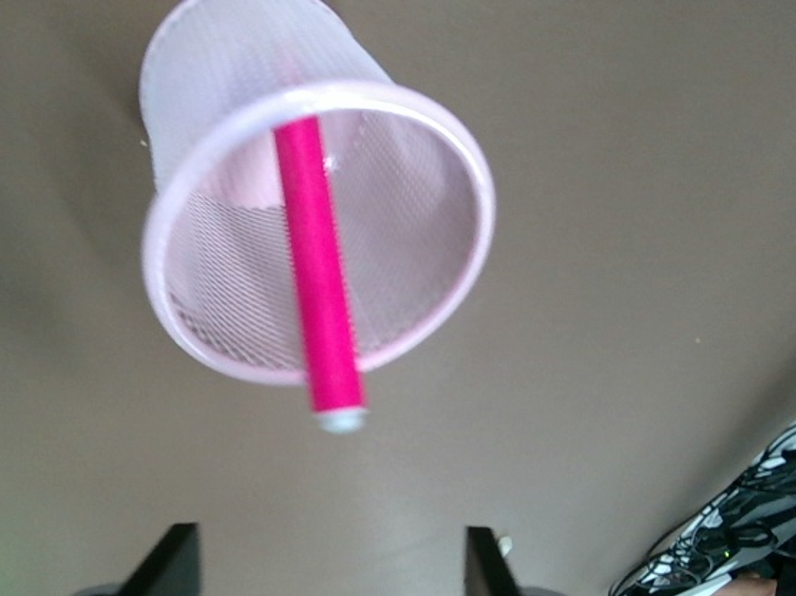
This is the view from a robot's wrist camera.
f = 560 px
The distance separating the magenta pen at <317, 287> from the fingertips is 3.0 in.
